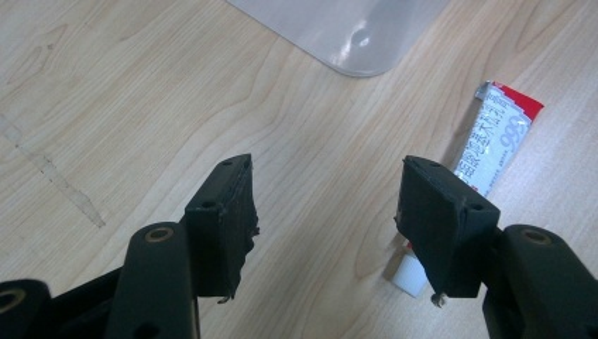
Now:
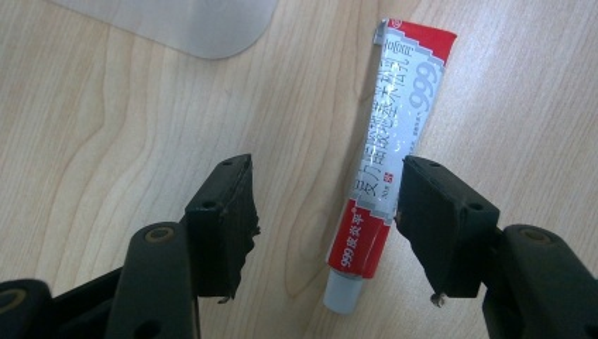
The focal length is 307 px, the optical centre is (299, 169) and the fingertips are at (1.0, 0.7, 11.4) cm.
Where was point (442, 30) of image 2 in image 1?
[532, 99]
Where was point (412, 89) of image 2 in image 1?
[503, 132]
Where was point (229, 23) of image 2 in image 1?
[367, 55]
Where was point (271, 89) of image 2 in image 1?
[386, 108]
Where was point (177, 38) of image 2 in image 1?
[324, 53]
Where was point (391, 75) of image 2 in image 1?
[489, 117]
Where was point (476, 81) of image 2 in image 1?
[554, 144]
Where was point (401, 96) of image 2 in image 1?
[494, 134]
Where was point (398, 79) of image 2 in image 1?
[494, 121]
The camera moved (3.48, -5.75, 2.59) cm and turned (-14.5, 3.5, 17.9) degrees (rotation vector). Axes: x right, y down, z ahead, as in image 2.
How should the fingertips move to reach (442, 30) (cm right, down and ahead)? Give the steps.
Match in image 1: (532, 99)
Lens distortion: small
Corrected for the turn = (532, 99) rotated by (14.5, -3.5, -17.9) degrees = (483, -58)
Shift in y = -58 − 30 = -88 px
Pixels from centre = -58 − 169 = -227 px
Depth = (focal length × move down − pixels from centre × move ahead) / shift = (307 × (-5.75) − (-227) × 2.59) / (-88) = (-1765.25 − (-587.93)) / (-88) = -1177.32 / (-88) = 13.4 cm
Right of the camera = (x − centre x) × depth / focal length = (442 − 299) × 13.4 / 307 = 6.2 cm
Down from the camera = (y − centre y) × depth / focal length = (30 − 169) × 13.4 / 307 = -6.1 cm
Offset = (right, down, depth) − fingertips = (6.2, -6.1, 13.4) − (1.0, 0.7, 11.4) = (5.2, -6.8, 2.0) cm
Between the fingers? no
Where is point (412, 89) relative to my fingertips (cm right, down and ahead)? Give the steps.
Match in image 1: (503, 132)
Lens distortion: small
Corrected for the turn = (503, 132) rotated by (14.5, -3.5, -17.9) degrees = (460, -10)
Shift in y = -10 − 89 = -99 px
Pixels from centre = -10 − 169 = -179 px
Depth = (focal length × move down − pixels from centre × move ahead) / shift = (307 × (-5.75) − (-179) × 2.59) / (-99) = (-1765.25 − (-463.61)) / (-99) = -1301.64 / (-99) = 13.1 cm
Right of the camera = (x − centre x) × depth / focal length = (412 − 299) × 13.1 / 307 = 4.8 cm
Down from the camera = (y − centre y) × depth / focal length = (89 − 169) × 13.1 / 307 = -3.4 cm
Offset = (right, down, depth) − fingertips = (4.8, -3.4, 13.1) − (1.0, 0.7, 11.4) = (3.8, -4.1, 1.7) cm
Between the fingers? no
